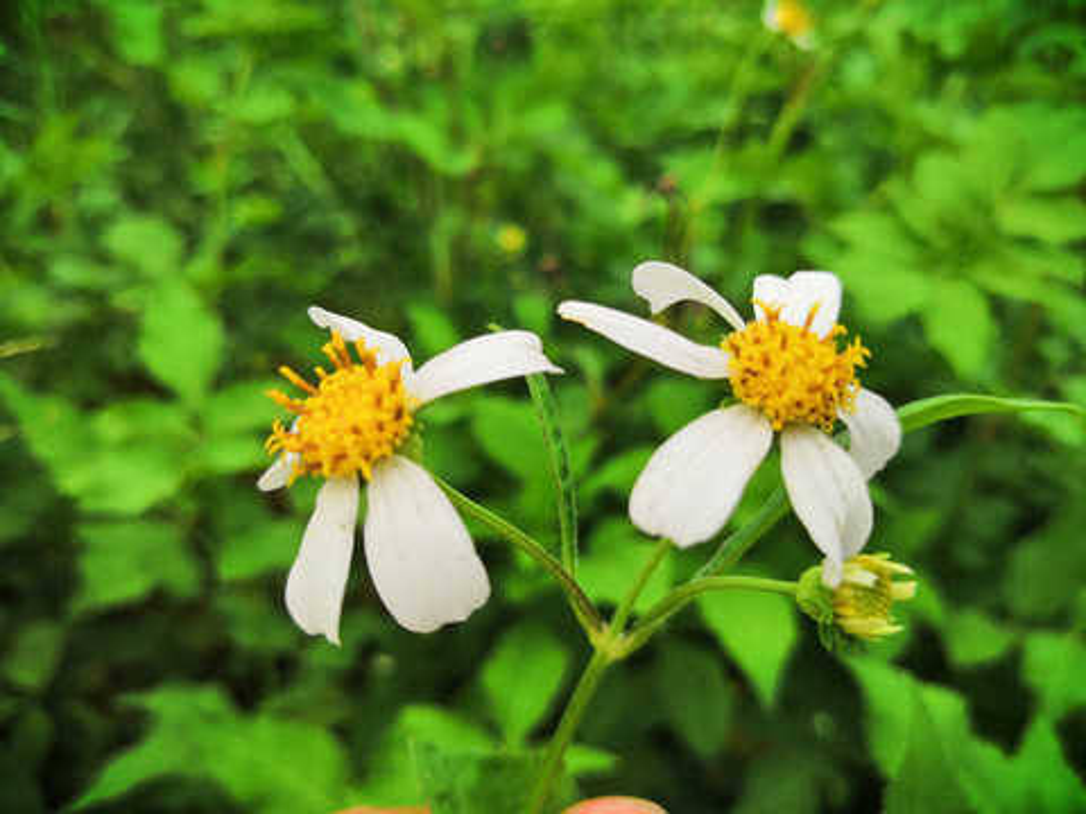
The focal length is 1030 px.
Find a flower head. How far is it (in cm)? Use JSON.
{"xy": [768, 403], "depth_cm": 10.9}
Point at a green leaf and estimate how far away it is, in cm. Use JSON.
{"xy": [557, 469], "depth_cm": 10.9}
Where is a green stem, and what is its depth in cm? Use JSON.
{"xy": [691, 595], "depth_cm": 10.5}
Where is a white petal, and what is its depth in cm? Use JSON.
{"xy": [419, 550], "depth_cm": 10.1}
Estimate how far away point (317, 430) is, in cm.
11.0
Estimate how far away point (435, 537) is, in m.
0.101
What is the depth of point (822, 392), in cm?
10.9
